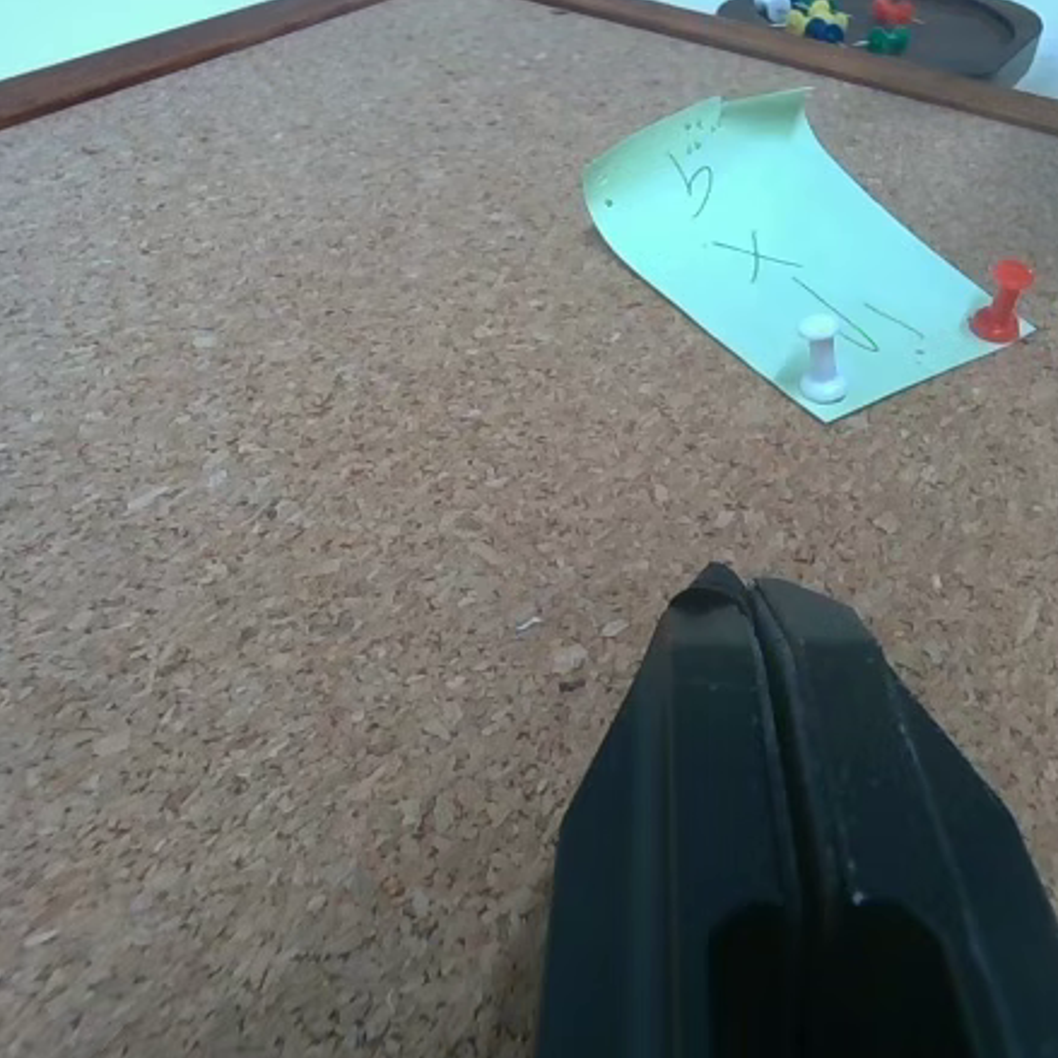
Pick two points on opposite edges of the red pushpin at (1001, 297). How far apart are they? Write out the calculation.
Physical size ≈ 1.4 cm
Endpoints: (992, 340), (1010, 260)
Size in the image = √((1010 − 992)² + (340 − 260)²) = 82 px
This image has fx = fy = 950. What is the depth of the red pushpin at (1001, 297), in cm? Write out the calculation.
Distance from the camera = focal length × physical size ÷ size in the image = 950 × 1.4 ÷ 82 = 16.2 cm
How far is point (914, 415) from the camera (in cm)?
14.6
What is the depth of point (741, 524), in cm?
12.6
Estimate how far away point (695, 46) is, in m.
0.264
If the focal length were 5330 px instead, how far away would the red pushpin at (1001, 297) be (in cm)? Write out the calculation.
Distance from the camera = focal length × physical size ÷ size in the image = 5330 × 1.4 ÷ 82 = 91.0 cm
